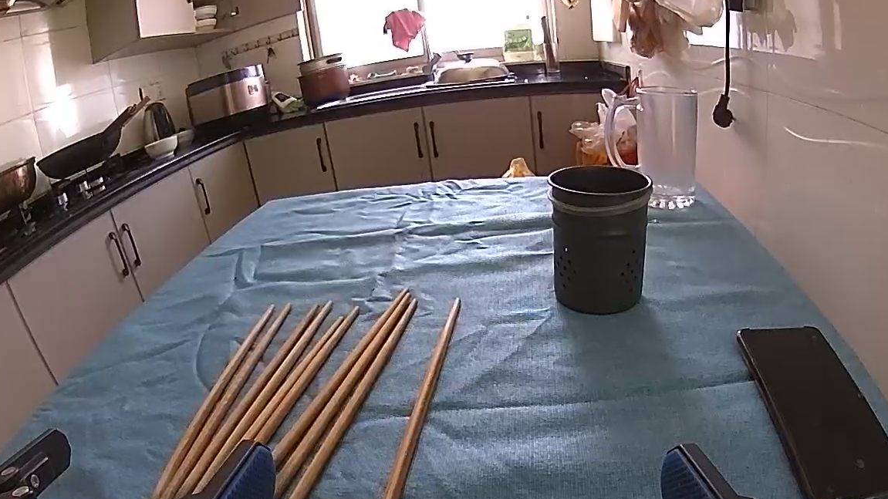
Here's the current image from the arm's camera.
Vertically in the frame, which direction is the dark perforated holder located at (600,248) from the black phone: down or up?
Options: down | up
up
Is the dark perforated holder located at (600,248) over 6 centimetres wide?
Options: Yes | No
Yes
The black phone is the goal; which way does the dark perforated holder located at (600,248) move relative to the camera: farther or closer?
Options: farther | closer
closer
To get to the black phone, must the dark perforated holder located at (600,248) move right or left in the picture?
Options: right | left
right
